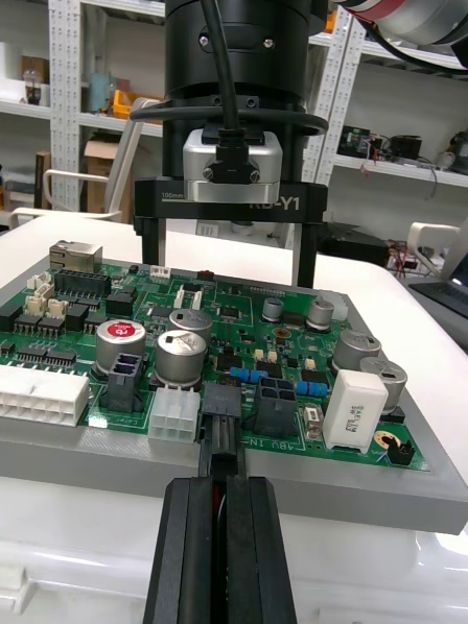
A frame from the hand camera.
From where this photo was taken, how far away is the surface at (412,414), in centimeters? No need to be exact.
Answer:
around 16 cm
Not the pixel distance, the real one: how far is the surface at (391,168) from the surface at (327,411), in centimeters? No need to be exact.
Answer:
around 260 cm
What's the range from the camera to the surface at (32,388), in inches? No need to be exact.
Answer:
around 5 in
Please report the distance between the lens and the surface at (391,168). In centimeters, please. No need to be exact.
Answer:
around 241 cm
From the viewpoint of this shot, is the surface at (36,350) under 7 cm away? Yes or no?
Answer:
no
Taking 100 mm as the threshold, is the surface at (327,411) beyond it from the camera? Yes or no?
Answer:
yes
